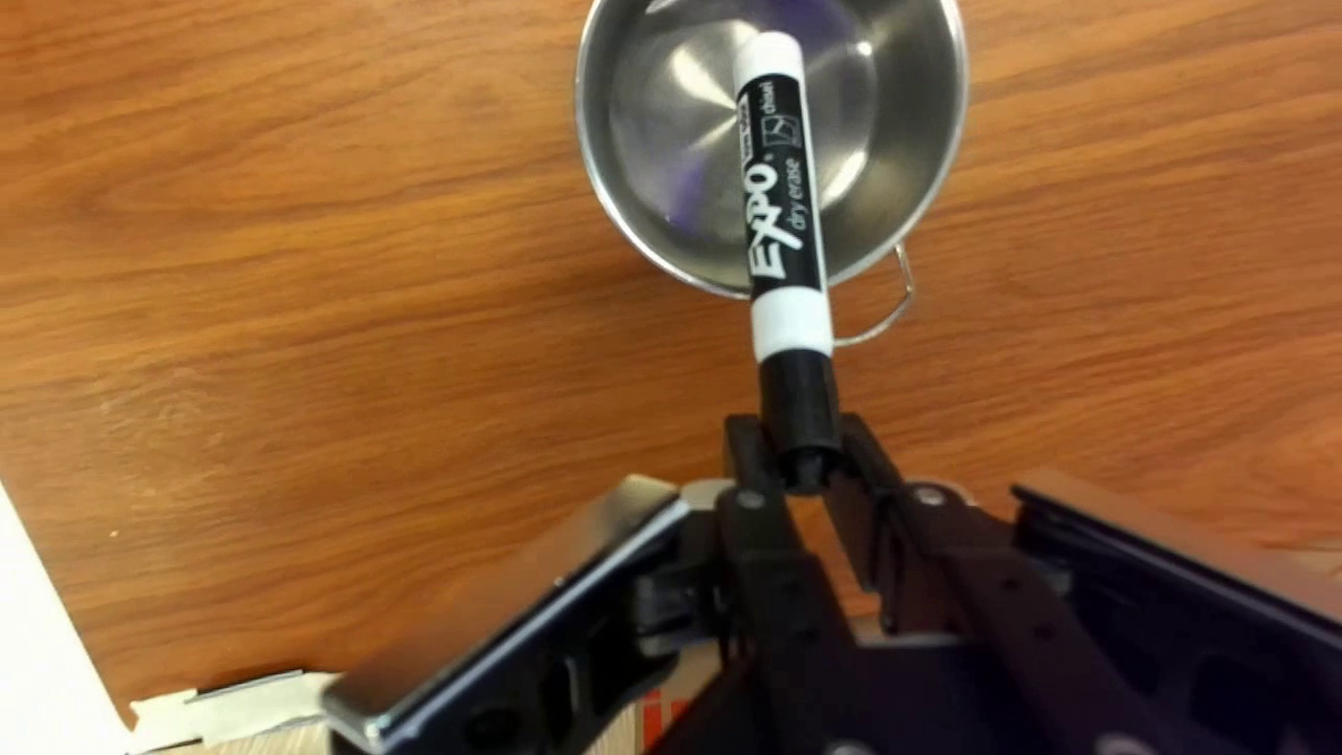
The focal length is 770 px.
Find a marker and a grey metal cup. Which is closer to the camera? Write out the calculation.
Marker: pixel (784, 244), depth ≈ 16.6 cm
Grey metal cup: pixel (883, 45), depth ≈ 21.7 cm
Comparison: 16.6 < 21.7
Closer: marker
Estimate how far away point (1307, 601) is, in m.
0.098
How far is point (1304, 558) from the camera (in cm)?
31.1
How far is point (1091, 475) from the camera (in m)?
0.302
